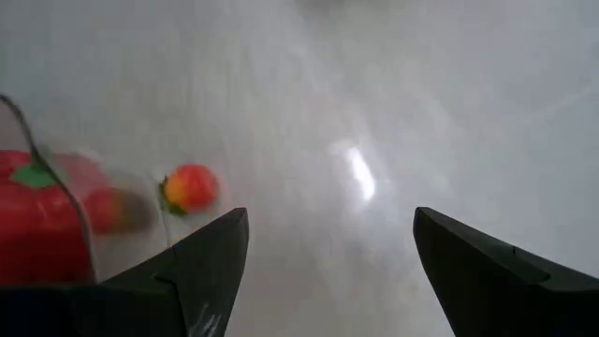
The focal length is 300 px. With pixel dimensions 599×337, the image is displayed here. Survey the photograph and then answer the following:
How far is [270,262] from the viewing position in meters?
0.209

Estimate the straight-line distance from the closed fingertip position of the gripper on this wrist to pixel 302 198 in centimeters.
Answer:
10.7

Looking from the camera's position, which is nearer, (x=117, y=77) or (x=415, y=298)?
(x=415, y=298)

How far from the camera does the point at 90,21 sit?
252mm

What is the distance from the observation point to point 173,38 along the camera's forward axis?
245mm

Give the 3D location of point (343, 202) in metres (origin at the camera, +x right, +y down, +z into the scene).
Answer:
(0.029, 0.022, 0.214)

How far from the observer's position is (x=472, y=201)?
0.687 ft

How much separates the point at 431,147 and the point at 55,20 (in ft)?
1.056

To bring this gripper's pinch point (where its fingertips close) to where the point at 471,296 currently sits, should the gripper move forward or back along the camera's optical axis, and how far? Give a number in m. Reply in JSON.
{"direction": "back", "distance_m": 0.034}

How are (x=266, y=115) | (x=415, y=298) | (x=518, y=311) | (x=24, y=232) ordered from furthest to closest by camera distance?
(x=266, y=115) → (x=415, y=298) → (x=24, y=232) → (x=518, y=311)

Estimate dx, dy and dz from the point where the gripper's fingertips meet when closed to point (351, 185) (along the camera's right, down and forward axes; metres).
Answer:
(0.025, -0.008, 0.106)

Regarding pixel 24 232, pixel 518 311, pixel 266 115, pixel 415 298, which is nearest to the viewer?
pixel 518 311

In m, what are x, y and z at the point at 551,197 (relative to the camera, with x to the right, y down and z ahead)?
(0.172, 0.018, 0.207)

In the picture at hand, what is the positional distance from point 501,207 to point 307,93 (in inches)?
6.24

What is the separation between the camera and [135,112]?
234 mm

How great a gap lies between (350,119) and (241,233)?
0.495ft

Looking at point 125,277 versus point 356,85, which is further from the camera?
point 356,85

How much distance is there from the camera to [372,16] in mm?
240

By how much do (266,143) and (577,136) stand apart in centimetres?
22.2

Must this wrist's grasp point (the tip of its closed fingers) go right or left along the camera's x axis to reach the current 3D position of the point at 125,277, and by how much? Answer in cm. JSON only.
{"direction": "left", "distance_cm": 4.7}

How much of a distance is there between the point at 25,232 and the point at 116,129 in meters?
0.111

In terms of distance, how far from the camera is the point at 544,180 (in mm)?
209

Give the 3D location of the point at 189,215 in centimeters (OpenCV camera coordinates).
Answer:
(-8.0, 3.2, 21.7)

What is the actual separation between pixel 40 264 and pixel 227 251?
124 mm

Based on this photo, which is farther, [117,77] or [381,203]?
[117,77]

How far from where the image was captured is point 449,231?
0.274ft

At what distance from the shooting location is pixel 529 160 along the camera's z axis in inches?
8.37
